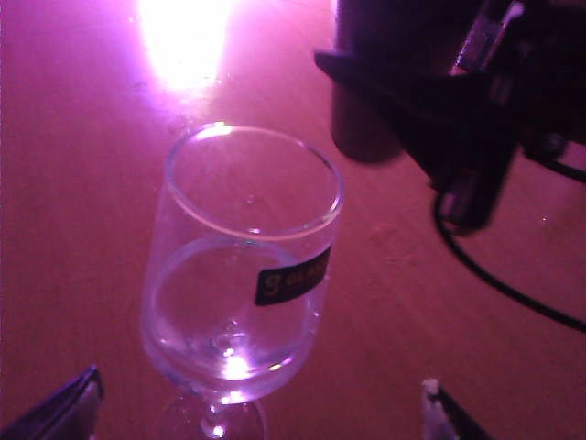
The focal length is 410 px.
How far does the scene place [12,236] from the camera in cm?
36.5

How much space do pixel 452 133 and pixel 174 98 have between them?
49.9 centimetres

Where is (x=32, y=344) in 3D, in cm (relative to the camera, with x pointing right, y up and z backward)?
(-19.3, -8.9, -30.1)

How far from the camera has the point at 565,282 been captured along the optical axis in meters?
0.45

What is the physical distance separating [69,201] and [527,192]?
557mm

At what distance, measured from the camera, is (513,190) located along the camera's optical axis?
0.56 metres

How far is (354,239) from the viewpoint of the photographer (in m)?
0.44

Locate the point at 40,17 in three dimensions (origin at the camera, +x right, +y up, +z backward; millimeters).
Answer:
(-418, 327, -667)

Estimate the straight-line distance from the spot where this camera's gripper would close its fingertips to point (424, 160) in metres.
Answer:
0.12

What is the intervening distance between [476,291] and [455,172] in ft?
0.98

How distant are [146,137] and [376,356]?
14.23 inches

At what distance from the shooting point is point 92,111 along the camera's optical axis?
51.8 cm

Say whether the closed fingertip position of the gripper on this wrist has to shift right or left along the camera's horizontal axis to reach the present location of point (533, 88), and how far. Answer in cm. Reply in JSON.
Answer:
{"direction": "right", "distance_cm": 9.4}

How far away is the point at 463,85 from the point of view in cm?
14.7

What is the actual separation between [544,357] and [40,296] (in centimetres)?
42.8

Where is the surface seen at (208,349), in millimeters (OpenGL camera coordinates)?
(-33, -45, -147)

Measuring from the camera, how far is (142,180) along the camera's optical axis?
0.45 meters

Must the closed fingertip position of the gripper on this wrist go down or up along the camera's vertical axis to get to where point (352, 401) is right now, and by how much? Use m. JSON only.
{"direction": "down", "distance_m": 0.096}

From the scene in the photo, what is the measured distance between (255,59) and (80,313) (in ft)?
1.72

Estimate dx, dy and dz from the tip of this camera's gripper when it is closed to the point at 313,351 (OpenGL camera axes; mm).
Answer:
(20, -67, -241)

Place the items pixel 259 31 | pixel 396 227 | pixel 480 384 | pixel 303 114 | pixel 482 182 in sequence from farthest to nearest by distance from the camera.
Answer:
pixel 259 31 > pixel 303 114 > pixel 396 227 > pixel 480 384 > pixel 482 182

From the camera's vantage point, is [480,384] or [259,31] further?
[259,31]

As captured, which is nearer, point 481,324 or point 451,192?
point 451,192

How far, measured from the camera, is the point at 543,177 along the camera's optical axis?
604 mm

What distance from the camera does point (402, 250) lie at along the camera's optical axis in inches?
17.26

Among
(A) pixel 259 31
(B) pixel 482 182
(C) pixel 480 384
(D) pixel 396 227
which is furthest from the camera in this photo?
(A) pixel 259 31

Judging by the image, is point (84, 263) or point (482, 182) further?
point (84, 263)
